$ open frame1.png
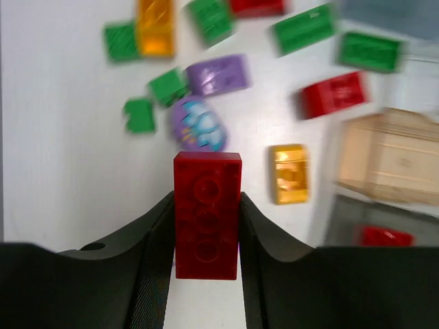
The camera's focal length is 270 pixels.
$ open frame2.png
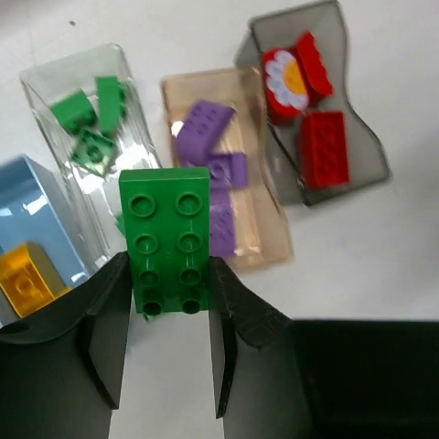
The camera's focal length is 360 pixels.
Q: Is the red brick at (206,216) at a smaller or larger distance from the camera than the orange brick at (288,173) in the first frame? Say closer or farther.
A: closer
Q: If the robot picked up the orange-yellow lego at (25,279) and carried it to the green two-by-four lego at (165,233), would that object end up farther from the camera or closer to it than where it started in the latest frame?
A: closer
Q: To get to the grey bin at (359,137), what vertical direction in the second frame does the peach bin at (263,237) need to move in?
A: up
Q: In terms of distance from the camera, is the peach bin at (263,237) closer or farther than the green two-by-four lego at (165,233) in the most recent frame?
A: farther
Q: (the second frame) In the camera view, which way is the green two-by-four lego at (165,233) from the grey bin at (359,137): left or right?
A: left
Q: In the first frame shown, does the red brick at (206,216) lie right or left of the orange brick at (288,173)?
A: left
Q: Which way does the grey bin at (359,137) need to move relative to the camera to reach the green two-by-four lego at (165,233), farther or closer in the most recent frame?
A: closer
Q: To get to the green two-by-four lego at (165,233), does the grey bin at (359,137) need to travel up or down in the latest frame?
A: down
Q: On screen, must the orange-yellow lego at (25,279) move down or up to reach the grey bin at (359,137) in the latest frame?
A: up
